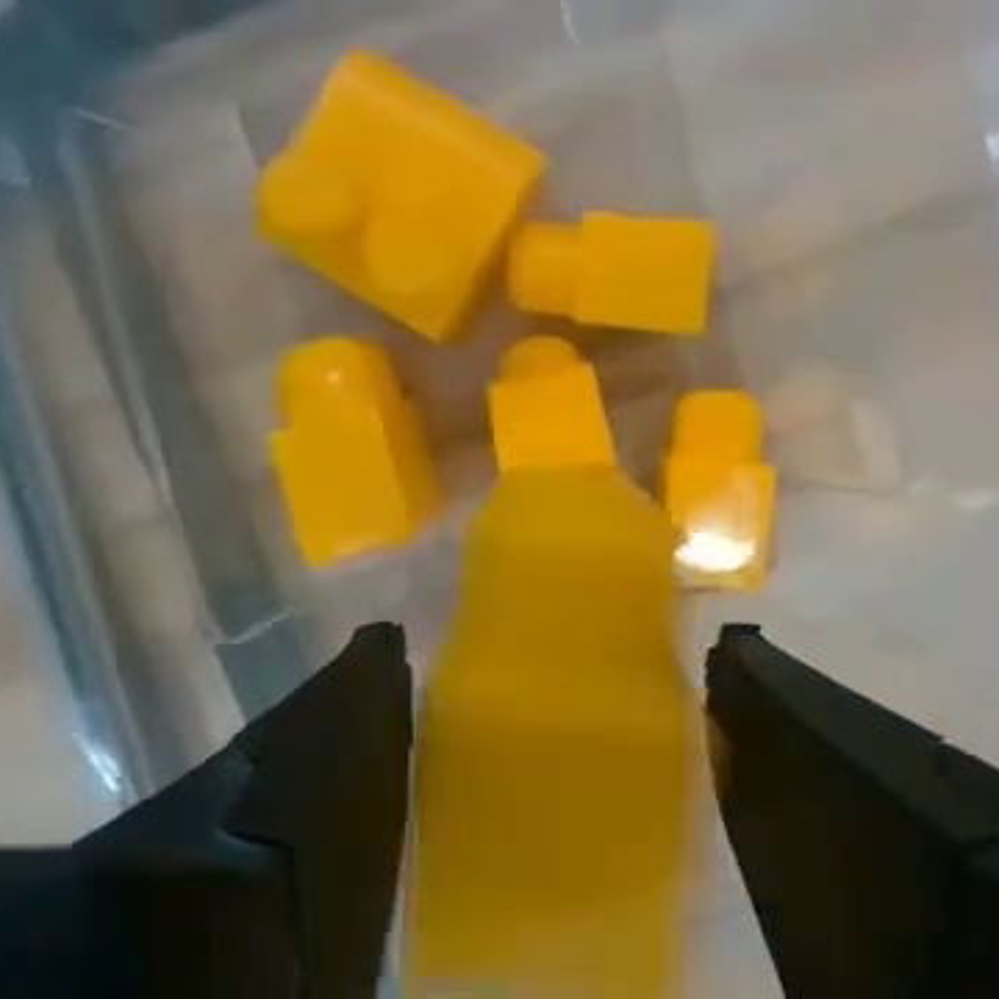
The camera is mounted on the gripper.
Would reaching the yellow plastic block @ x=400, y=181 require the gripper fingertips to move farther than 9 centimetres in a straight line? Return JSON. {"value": true}
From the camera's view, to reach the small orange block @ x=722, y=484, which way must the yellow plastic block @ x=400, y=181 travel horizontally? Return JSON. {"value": "right"}
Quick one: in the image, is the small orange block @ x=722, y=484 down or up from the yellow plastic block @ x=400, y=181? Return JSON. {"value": "down"}
